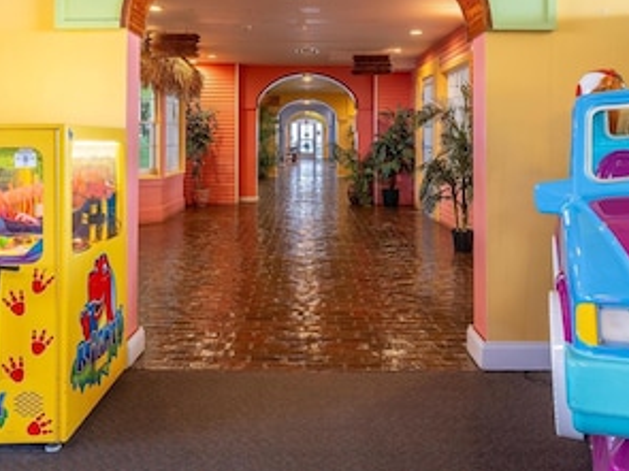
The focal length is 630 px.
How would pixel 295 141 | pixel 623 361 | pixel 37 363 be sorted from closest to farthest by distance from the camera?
pixel 623 361, pixel 37 363, pixel 295 141

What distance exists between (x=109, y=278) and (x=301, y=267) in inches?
141

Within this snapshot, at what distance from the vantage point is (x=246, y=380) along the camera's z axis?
3708 mm

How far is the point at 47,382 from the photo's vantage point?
2.84 meters

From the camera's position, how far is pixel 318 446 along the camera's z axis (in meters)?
2.92

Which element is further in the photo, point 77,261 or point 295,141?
point 295,141

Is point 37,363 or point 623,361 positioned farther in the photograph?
point 37,363

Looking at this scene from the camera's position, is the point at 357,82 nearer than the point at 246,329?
No

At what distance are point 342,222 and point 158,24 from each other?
14.1 feet

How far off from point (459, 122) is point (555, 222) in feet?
16.0

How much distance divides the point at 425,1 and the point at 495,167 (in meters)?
4.38

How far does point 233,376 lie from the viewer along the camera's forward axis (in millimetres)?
3776

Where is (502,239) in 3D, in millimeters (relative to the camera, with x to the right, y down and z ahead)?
(1148, 13, 3840)

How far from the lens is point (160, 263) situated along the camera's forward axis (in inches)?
279

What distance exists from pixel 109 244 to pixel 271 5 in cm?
533

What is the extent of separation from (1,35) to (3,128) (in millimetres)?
1321

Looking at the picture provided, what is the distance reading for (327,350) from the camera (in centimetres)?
423

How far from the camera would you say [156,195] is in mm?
10575

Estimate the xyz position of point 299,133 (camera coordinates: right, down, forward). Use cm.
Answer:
(-111, -765, 4544)

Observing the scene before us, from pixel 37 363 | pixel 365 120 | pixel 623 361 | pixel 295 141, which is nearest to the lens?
pixel 623 361

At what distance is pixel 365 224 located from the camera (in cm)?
1030

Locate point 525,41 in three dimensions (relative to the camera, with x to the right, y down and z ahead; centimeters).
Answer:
(129, -120, 372)

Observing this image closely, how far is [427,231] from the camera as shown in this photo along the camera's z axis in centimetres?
956
